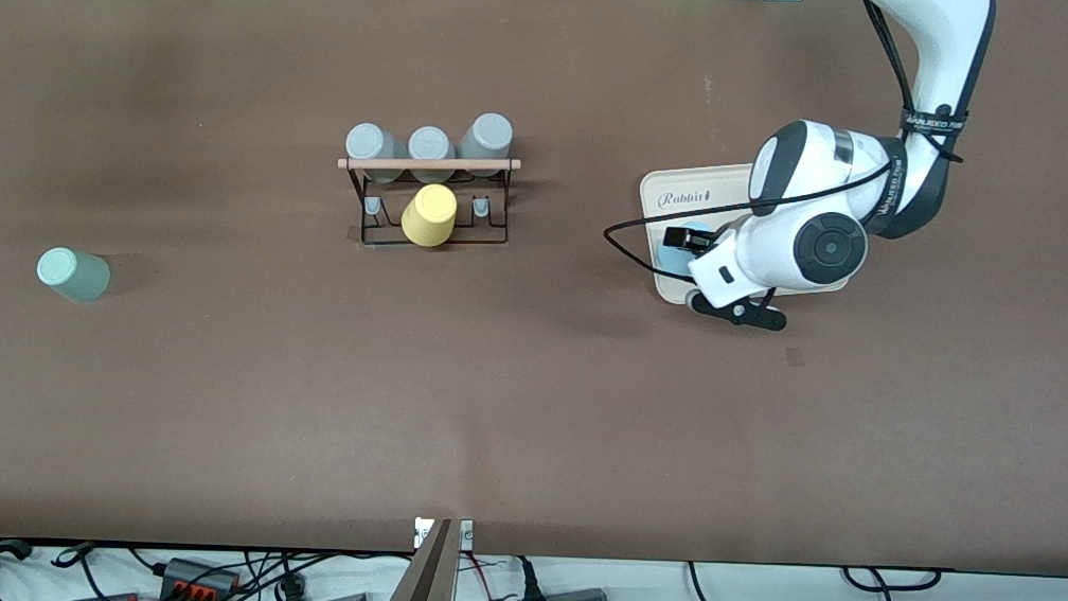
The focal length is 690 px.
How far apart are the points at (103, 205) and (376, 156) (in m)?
0.497
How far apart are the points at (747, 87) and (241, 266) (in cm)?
90.0
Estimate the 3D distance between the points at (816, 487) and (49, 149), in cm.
131.0
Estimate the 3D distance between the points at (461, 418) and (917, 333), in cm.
71.1
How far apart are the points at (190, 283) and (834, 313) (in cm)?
100.3
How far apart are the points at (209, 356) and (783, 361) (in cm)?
87.0
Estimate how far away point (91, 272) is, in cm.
105.6
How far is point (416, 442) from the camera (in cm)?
100.9
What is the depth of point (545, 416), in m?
1.021
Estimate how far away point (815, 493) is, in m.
0.984
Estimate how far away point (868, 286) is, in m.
1.082
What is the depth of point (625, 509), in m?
0.980
